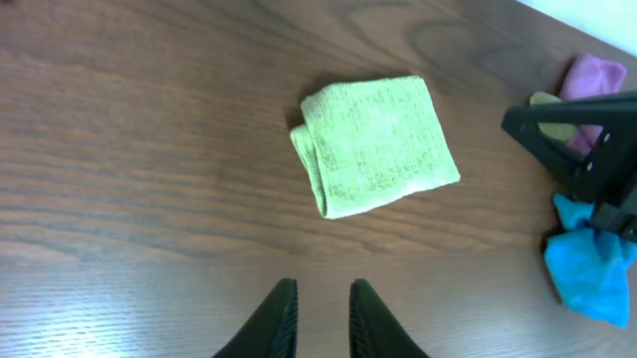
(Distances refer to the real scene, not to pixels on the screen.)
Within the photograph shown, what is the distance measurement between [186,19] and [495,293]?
1.546 feet

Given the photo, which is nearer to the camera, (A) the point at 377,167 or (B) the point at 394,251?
(A) the point at 377,167

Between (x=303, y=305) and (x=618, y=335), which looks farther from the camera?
(x=618, y=335)

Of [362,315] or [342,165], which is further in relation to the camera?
[342,165]

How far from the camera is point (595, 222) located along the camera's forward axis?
203mm

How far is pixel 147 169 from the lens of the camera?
0.255 metres

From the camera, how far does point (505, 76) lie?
0.448 metres

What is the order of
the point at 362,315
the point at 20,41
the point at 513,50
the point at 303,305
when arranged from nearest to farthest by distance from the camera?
1. the point at 362,315
2. the point at 20,41
3. the point at 303,305
4. the point at 513,50

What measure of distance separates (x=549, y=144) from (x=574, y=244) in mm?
312

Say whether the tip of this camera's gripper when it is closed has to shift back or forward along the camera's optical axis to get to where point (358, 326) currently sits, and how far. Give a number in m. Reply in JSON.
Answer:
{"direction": "back", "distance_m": 0.024}

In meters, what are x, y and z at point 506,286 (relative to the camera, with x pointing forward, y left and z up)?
(0.432, -0.249, -0.145)

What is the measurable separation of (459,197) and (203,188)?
30.0cm

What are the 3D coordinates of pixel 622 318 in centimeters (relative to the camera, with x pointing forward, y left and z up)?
(45.5, -42.7, -19.7)

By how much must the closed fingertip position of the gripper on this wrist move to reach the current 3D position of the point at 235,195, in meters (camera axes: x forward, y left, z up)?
(0.189, 0.075, 0.020)

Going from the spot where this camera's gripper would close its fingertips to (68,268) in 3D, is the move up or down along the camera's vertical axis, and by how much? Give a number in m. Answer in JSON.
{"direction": "down", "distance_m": 0.031}

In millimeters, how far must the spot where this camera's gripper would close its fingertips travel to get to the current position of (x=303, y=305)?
230

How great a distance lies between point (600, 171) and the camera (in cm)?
20.5

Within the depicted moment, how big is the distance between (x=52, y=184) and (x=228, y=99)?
0.474 feet

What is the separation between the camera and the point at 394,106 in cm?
31.5

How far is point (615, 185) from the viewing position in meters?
0.203

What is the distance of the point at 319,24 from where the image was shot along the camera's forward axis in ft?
1.071

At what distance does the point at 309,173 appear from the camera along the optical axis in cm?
28.7

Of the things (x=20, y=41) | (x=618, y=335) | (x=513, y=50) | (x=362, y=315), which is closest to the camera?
(x=362, y=315)

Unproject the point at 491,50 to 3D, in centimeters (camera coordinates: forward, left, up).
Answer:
(43.8, -23.2, 17.7)

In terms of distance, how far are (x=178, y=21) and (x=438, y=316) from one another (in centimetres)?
40.6

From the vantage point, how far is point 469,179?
40.9 cm

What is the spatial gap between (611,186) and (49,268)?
0.383m
